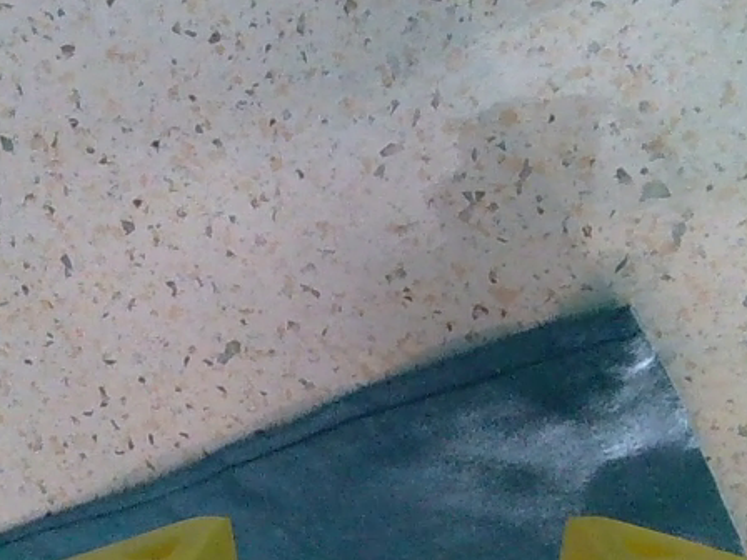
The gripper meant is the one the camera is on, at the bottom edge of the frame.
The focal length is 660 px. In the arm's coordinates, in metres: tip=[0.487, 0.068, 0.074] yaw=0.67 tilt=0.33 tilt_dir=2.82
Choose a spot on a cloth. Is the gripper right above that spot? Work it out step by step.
Cloth: at (397, 515)
Going straight down, the gripper lands at: (443, 414)
Gap right in the picture ≈ -0.011 m
Gap up in the picture ≈ -0.027 m
Picture right, in the arm's axes = (cos(yaw), sin(yaw)) = (cos(0.67), sin(0.67)) = (0.784, 0.621)
Picture up, in the arm's axes = (-sin(yaw), cos(yaw)) = (-0.621, 0.784)
Move = gap right × picture right + gap up × picture up = -0.011 × (0.784, 0.621) + (-0.027) × (-0.621, 0.784) = (0.008, -0.028) m
Goal = tip + move = (0.487, 0.068) + (0.008, -0.028) = (0.495, 0.040) m
Length of the move = √(0.008² + (-0.028)²) = 0.029 m
Lined up (within 0.02 m)? 0.029 ≥ 0.02, so no
